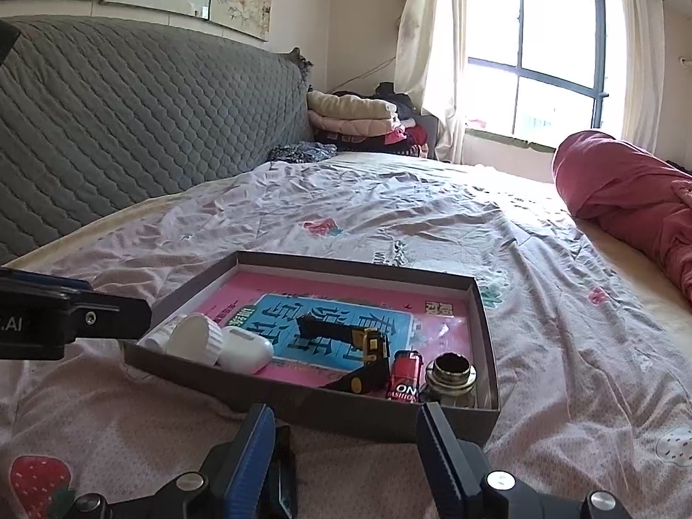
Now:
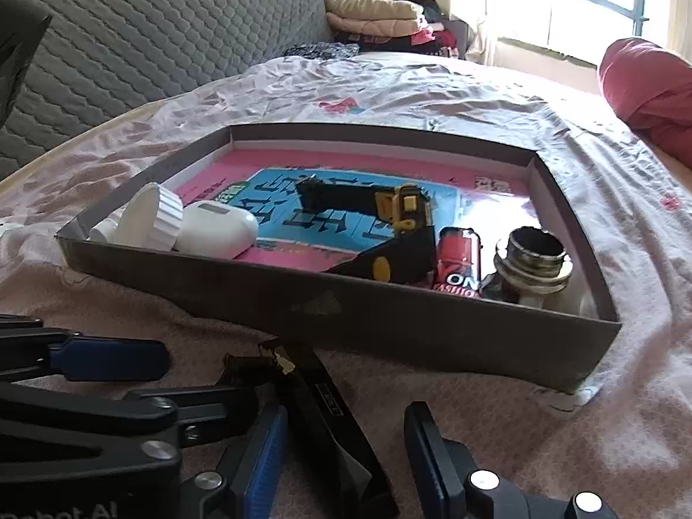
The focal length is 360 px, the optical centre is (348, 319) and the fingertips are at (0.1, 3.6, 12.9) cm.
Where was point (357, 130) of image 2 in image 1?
[336, 264]
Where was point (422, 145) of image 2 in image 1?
[386, 278]
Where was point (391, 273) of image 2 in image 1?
[362, 386]
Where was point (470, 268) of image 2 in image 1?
[412, 380]
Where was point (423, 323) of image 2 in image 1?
[380, 416]
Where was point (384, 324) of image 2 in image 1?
[358, 417]
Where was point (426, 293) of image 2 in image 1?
[382, 401]
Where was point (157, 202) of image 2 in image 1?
[207, 331]
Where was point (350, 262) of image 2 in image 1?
[336, 381]
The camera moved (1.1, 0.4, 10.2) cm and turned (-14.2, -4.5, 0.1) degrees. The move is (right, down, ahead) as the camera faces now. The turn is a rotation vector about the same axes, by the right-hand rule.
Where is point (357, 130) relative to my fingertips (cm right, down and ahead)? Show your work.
Same point in image 1: (336, 264)
Lens distortion: too large to triangulate
Depth by eye ~ 29.7 cm
Right of the camera ~ 0.9 cm
Down from the camera ~ -17.3 cm
From the fingertips = (right, down, depth) - fingertips = (0.9, -17.3, 29.7) - (0.1, 3.6, 12.9) = (0.8, -20.9, 16.8) cm
If I closed now, would that point be between the fingertips? no
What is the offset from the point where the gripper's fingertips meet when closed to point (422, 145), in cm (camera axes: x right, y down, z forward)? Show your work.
Same point in image 1: (386, 278)
Lens distortion: too large to triangulate
Depth by eye ~ 28.9 cm
Right of the camera ~ 6.6 cm
Down from the camera ~ -15.4 cm
From the fingertips = (right, down, depth) - fingertips = (6.6, -15.4, 28.9) - (0.1, 3.6, 12.9) = (6.5, -19.0, 16.0) cm
If I closed now, would that point be between the fingertips? no
